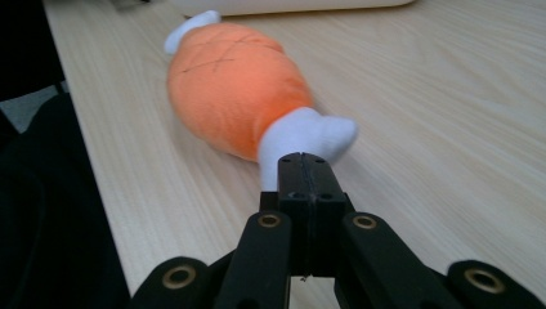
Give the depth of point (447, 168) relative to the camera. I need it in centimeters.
15.4 centimetres
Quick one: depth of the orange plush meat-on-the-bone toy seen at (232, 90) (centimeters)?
14.0 centimetres
